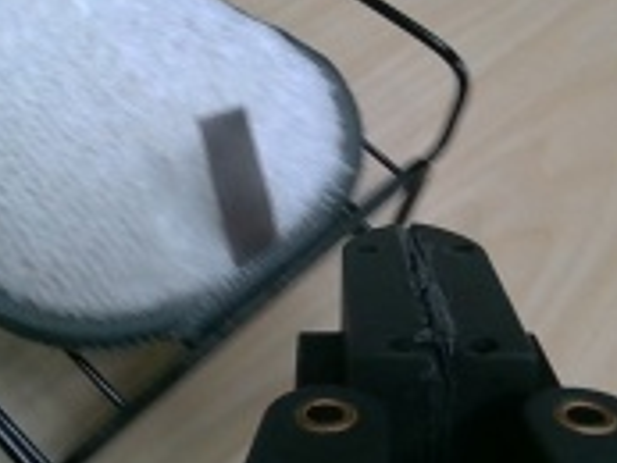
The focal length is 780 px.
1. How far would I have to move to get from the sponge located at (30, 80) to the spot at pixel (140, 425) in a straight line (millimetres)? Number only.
82
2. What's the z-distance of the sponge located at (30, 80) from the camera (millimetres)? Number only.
168
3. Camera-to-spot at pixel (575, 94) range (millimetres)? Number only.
273
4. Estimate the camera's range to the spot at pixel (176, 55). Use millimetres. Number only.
177
